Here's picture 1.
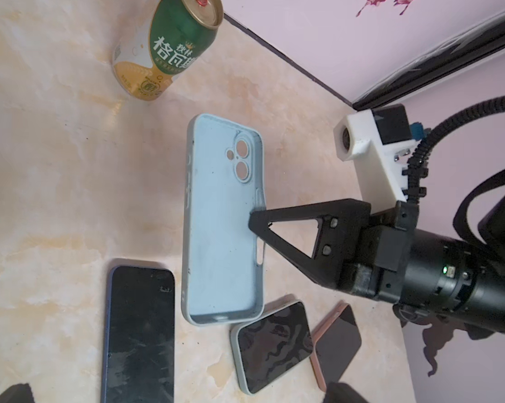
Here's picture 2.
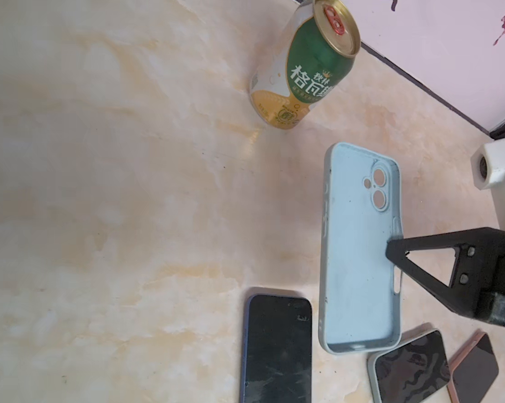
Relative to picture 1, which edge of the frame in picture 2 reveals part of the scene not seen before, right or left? Left.
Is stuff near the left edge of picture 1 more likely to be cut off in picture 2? No.
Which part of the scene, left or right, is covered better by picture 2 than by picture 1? Left.
